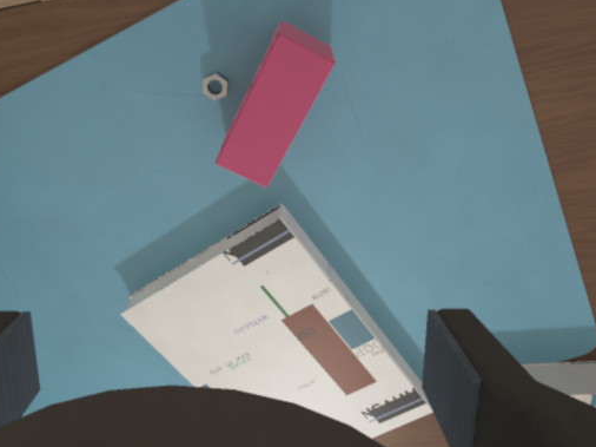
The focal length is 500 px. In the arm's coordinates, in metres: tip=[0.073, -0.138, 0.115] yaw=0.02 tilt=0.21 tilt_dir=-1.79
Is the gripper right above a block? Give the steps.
Block: at (276, 104)
Where the gripper would land: (271, 109)
Error right in the picture ≈ 0.003 m
Error up in the picture ≈ 0.004 m
Picture right, in the arm's axes = (cos(yaw), sin(yaw)) = (cos(0.02), sin(0.02)) = (1.000, 0.020)
Picture up, in the arm's axes = (-sin(yaw), cos(yaw)) = (-0.020, 1.000)
Move = error right × picture right + error up × picture up = 0.003 × (1.000, 0.020) + 0.004 × (-0.020, 1.000) = (0.003, 0.004) m
Goal = tip + move = (0.073, -0.138) + (0.003, 0.004) = (0.076, -0.134) m
Length of the move = √(0.003² + 0.004²) = 0.005 m
Lined up (within 0.02 m)? 0.005 < 0.02, so yes
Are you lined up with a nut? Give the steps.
Nut: at (212, 92)
Where the gripper would land: (271, 109)
Error right in the picture ≈ -0.042 m
Error up in the picture ≈ -0.002 m
Picture right, in the arm's axes = (cos(yaw), sin(yaw)) = (cos(0.02), sin(0.02)) = (1.000, 0.020)
Picture up, in the arm's axes = (-sin(yaw), cos(yaw)) = (-0.020, 1.000)
Move = error right × picture right + error up × picture up = -0.042 × (1.000, 0.020) + (-0.002) × (-0.020, 1.000) = (-0.042, -0.003) m
Goal = tip + move = (0.073, -0.138) + (-0.042, -0.003) = (0.031, -0.141) m
Length of the move = √((-0.042)² + (-0.003)²) = 0.042 m
Lined up (within 0.02 m)? 0.042 ≥ 0.02, so no
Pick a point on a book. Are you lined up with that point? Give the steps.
Book: at (278, 328)
Where the gripper would land: (271, 109)
Error right in the picture ≈ 0.003 m
Error up in the picture ≈ -0.190 m
Picture right, in the arm's axes = (cos(yaw), sin(yaw)) = (cos(0.02), sin(0.02)) = (1.000, 0.020)
Picture up, in the arm's axes = (-sin(yaw), cos(yaw)) = (-0.020, 1.000)
Move = error right × picture right + error up × picture up = 0.003 × (1.000, 0.020) + (-0.190) × (-0.020, 1.000) = (0.007, -0.190) m
Goal = tip + move = (0.073, -0.138) + (0.007, -0.190) = (0.080, -0.328) m
Length of the move = √(0.007² + (-0.190)²) = 0.190 m
Lined up (within 0.02 m)? 0.190 ≥ 0.02, so no
